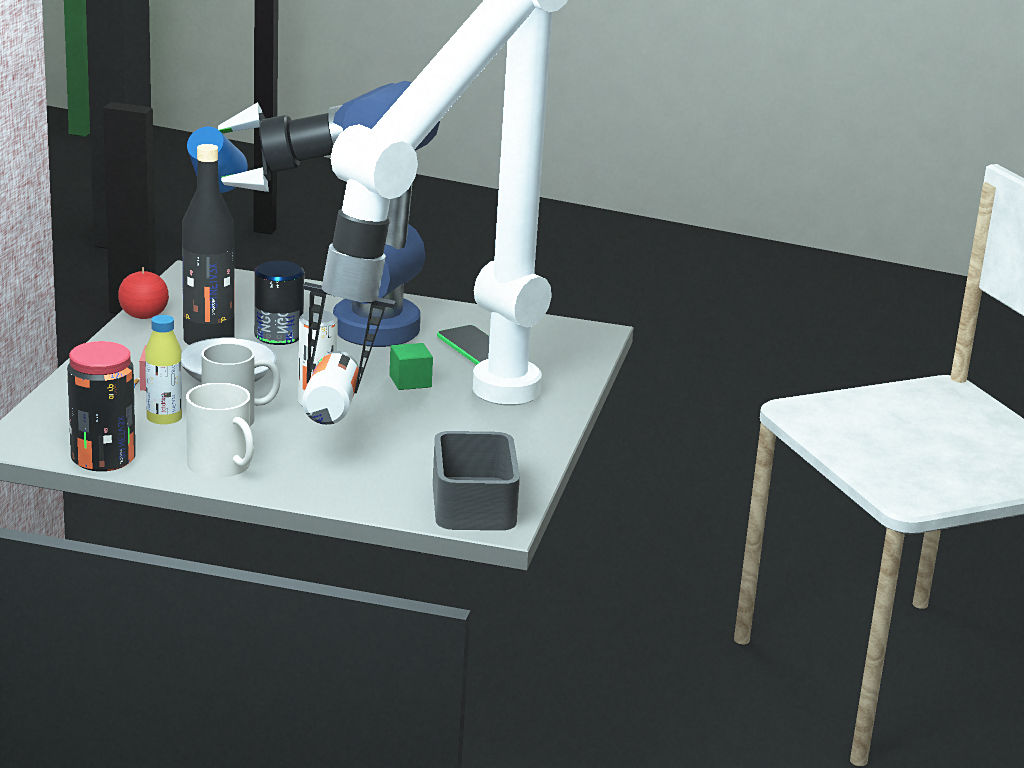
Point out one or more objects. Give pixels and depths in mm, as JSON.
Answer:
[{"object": "jar", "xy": [101, 406], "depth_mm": 2530}, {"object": "can", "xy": [278, 302], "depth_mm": 2937}]

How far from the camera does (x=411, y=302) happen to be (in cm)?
306.0

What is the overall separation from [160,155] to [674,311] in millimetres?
1708

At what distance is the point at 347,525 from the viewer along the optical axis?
2500 mm

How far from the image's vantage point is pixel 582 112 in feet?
17.782

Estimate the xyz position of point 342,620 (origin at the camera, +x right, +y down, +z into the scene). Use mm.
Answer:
(-181, 252, 2109)

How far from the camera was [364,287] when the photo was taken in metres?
2.530

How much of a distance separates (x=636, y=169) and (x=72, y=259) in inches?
60.80

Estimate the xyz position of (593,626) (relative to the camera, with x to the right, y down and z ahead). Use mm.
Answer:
(145, 432, 3522)

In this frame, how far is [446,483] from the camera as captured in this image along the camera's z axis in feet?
8.088

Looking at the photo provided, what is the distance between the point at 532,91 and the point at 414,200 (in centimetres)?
284.4

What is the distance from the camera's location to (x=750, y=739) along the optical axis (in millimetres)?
3235

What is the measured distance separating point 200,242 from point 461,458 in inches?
22.07

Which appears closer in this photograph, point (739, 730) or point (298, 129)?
point (298, 129)

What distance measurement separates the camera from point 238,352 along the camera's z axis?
2.724 m

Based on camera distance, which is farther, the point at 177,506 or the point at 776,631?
the point at 776,631

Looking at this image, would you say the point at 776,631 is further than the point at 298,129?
Yes

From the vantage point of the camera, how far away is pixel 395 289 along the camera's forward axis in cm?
298.5
